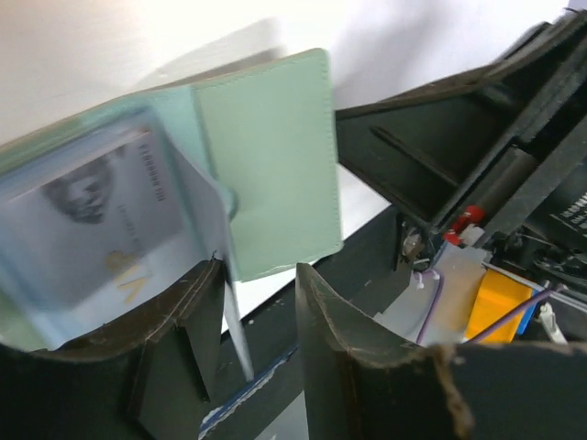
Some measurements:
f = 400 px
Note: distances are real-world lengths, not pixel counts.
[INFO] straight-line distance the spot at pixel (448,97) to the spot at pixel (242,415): 25.4 cm.
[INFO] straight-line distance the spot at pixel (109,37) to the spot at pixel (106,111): 2.5 cm.
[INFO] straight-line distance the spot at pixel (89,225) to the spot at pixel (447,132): 15.5 cm.
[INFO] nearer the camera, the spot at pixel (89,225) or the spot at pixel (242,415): The spot at pixel (89,225).
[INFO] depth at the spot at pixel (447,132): 18.3 cm.
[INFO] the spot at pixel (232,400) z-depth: 27.8 cm.
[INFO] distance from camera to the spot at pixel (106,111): 13.8 cm.
